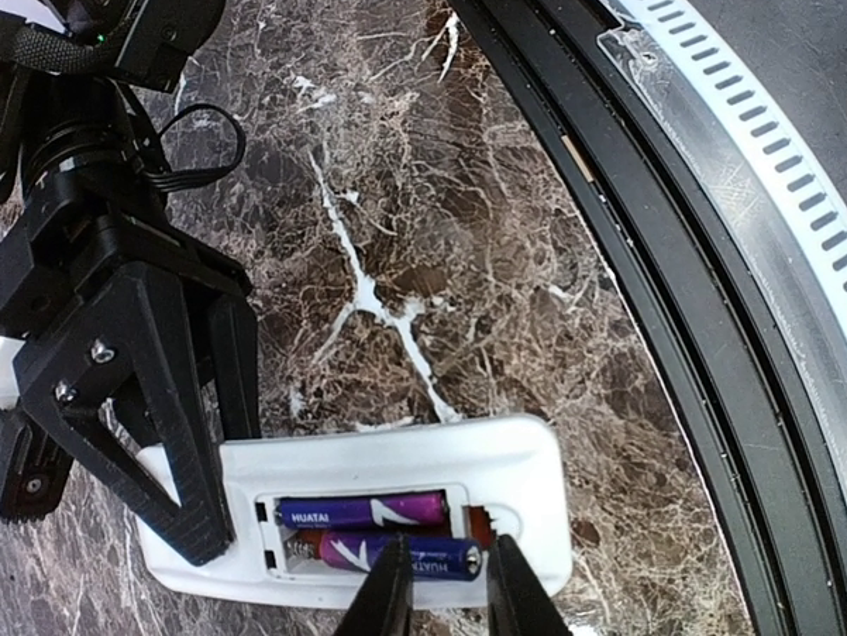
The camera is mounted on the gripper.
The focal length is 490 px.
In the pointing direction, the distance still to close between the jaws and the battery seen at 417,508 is 1.5 cm.
